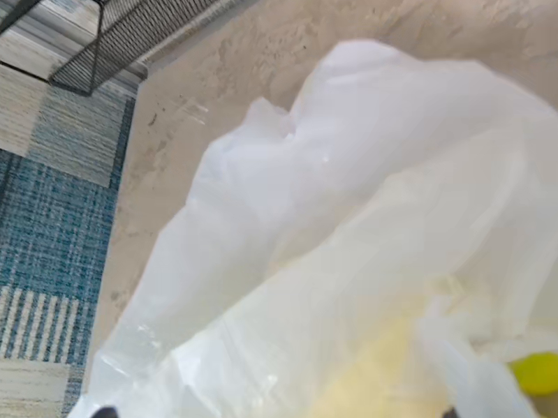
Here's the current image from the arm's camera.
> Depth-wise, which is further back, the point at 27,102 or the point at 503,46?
The point at 27,102.
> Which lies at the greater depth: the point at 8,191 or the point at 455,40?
The point at 8,191.
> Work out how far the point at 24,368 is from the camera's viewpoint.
21.2 inches.
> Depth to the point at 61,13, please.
22.5 inches.
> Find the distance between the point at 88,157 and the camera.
24.9 inches.
